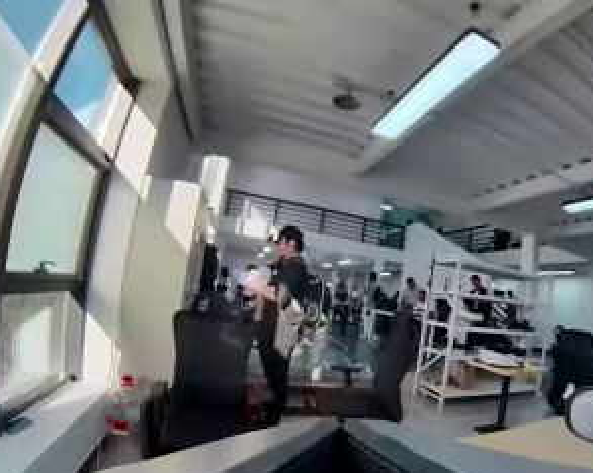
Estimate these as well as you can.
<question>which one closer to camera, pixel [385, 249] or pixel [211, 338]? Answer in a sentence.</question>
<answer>It looks like pixel [211, 338] is nearer.</answer>
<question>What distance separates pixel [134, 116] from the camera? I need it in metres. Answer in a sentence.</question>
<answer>The depth is 2.07 metres.</answer>
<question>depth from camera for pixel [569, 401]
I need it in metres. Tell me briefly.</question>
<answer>0.10 metres or so.</answer>
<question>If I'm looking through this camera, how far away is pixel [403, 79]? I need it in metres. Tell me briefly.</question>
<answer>Depth: 2.06 metres.</answer>
